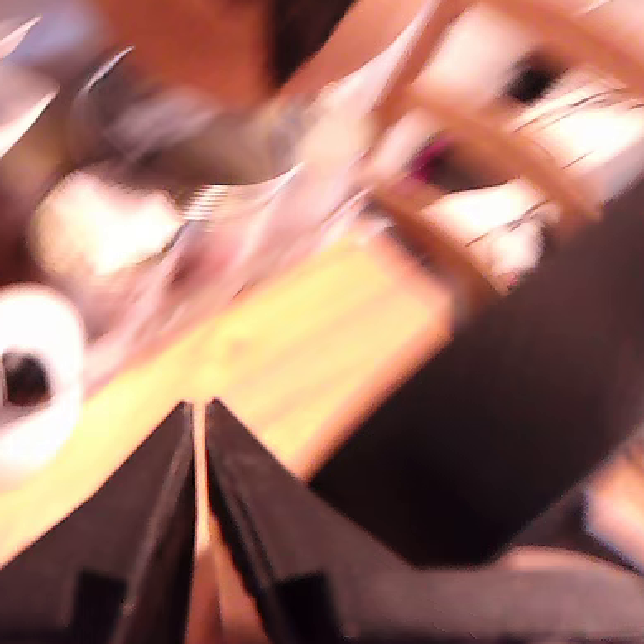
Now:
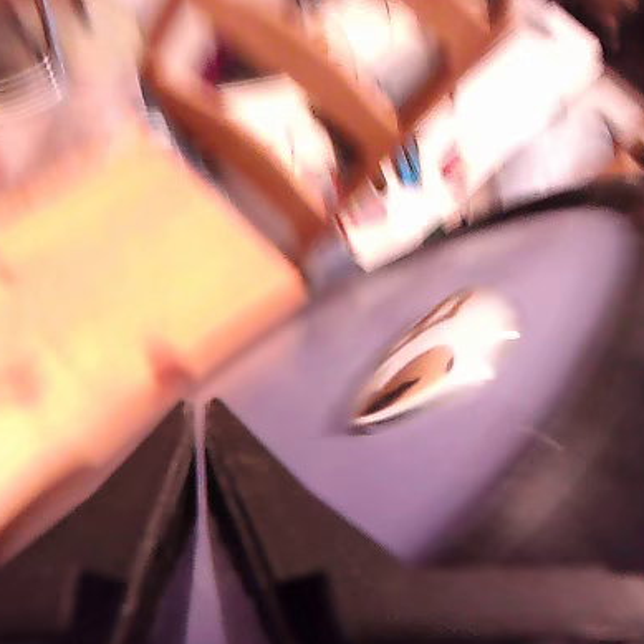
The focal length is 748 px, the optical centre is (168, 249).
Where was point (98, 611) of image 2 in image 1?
on the gripper
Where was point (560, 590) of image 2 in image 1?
on the gripper
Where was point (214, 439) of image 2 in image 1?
on the gripper
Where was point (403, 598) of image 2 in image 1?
on the gripper
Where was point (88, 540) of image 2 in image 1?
on the gripper
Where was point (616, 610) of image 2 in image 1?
on the gripper
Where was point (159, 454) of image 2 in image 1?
on the gripper
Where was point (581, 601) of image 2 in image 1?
on the gripper
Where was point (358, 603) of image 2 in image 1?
on the gripper
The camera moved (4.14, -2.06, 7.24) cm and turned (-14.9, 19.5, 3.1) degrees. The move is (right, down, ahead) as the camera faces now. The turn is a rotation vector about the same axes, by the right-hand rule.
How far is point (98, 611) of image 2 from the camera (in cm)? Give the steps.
In image 1: it moves with the camera, so can't triangulate
Estimated depth ~ 6.3 cm
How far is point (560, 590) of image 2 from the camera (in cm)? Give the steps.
In image 1: it moves with the camera, so can't triangulate
Estimated depth ~ 5.5 cm
